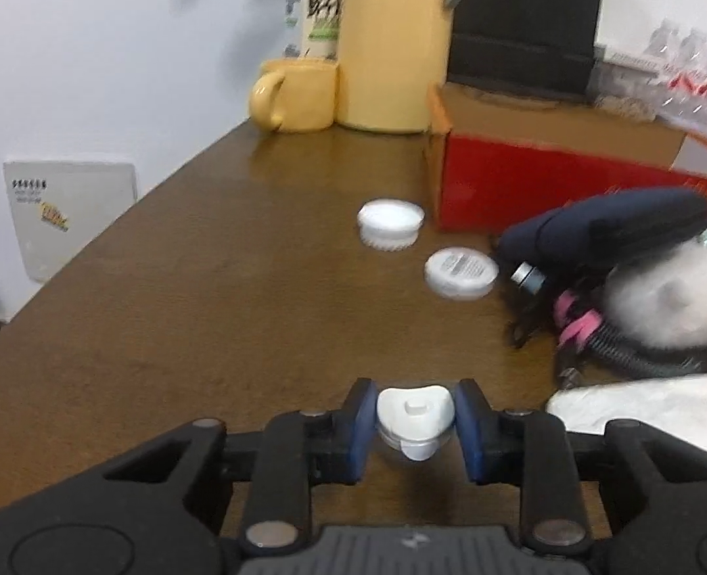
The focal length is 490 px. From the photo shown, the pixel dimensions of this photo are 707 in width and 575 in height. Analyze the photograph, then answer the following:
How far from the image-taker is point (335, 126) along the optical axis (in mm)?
581

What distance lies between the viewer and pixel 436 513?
6.17 inches

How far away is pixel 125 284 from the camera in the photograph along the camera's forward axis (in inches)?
10.61

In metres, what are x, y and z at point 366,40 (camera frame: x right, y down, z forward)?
(0.009, -0.286, 0.520)

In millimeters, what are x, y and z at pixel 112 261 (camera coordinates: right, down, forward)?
(-156, -15, 290)

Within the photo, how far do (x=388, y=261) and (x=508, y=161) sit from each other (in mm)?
104

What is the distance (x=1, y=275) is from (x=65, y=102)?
1.962 feet

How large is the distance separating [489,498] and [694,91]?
81.9cm

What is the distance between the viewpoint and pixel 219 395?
0.202 m

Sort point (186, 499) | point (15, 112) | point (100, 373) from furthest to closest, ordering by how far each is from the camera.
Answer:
1. point (15, 112)
2. point (100, 373)
3. point (186, 499)

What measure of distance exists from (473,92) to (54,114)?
2.989 feet

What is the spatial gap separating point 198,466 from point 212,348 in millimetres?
152

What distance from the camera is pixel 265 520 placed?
0.066 meters

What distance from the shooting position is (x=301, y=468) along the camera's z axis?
0.082m

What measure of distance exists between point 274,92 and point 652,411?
19.52 inches

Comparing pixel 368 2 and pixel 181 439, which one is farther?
pixel 368 2

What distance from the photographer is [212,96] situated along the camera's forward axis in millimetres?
835

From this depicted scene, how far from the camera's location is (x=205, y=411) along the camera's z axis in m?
0.193

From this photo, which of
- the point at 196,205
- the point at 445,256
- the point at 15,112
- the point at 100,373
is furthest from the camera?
the point at 15,112

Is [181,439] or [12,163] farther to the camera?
[12,163]

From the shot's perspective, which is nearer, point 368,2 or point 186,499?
point 186,499

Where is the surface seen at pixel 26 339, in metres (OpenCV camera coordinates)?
(-0.178, 0.029, 0.221)

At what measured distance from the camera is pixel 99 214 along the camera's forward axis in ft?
3.248
